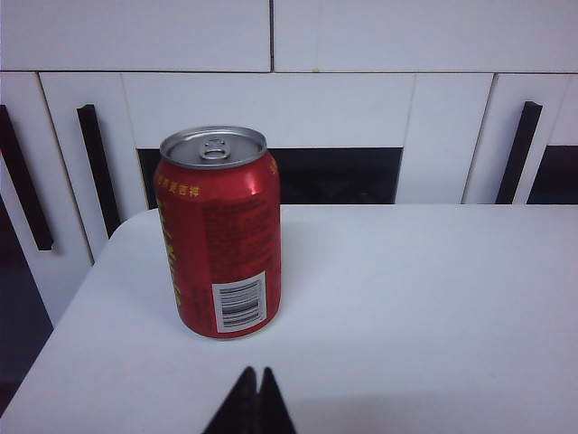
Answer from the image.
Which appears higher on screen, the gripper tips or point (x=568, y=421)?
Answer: The gripper tips
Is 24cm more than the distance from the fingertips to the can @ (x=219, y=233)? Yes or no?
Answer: Yes
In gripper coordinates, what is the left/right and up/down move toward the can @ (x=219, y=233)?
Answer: 3.1cm left, 3.2cm down
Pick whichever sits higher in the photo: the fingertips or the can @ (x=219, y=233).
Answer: The can @ (x=219, y=233)
